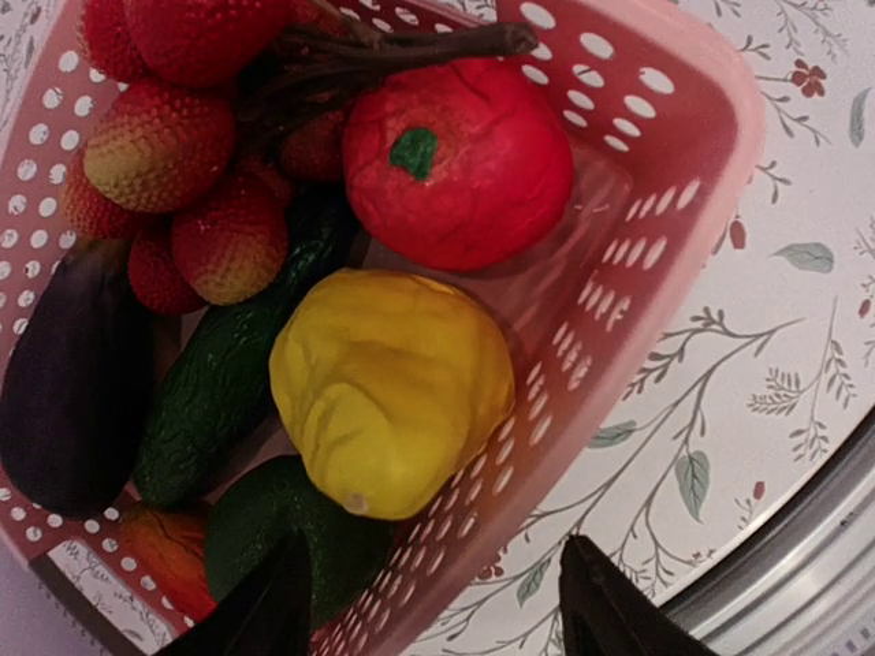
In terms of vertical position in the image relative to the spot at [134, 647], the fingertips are further up.
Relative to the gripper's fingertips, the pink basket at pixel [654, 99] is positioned 4.9 cm right, 9.4 cm up and 4.0 cm forward.
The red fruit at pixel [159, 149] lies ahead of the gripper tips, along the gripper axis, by 3.4 cm.
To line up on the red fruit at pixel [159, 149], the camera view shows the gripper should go up.
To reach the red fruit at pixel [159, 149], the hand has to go left.
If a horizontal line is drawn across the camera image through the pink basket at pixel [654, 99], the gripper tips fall below it.
